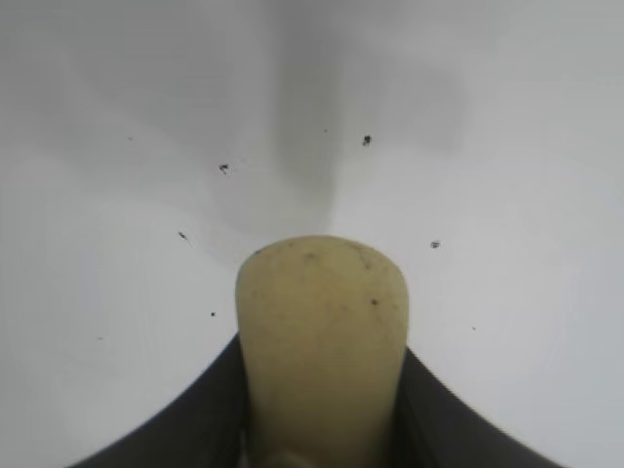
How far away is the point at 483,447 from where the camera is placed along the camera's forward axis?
0.228ft

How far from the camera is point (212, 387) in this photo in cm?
8.6

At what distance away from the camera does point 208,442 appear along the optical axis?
0.069 meters

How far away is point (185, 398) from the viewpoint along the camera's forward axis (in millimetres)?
81

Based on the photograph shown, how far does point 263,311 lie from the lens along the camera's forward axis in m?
0.107

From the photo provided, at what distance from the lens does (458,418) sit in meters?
0.078

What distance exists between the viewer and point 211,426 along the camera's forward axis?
0.074m

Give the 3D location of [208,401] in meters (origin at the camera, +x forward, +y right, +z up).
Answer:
(0.081, -0.017, -0.029)

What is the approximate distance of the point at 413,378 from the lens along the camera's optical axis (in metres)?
0.090

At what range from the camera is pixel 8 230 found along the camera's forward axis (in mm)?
237
